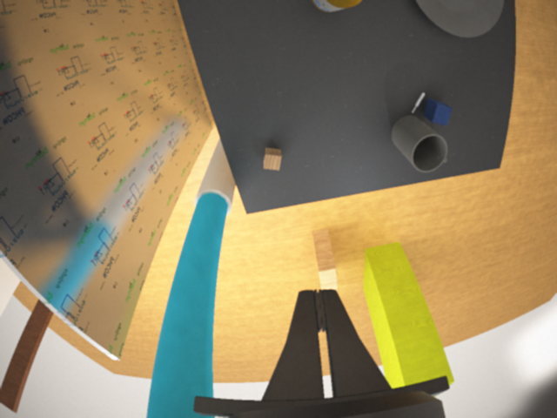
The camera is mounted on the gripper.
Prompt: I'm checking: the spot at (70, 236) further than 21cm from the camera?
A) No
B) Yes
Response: B

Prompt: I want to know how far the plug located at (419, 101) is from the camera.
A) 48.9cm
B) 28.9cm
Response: A

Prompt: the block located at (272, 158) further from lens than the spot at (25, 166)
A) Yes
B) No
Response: A

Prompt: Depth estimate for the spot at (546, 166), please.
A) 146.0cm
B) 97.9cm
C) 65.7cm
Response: A

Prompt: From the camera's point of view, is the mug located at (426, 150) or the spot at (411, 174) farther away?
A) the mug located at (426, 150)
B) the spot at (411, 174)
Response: B

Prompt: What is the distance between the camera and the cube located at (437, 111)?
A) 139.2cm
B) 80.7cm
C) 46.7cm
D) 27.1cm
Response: C

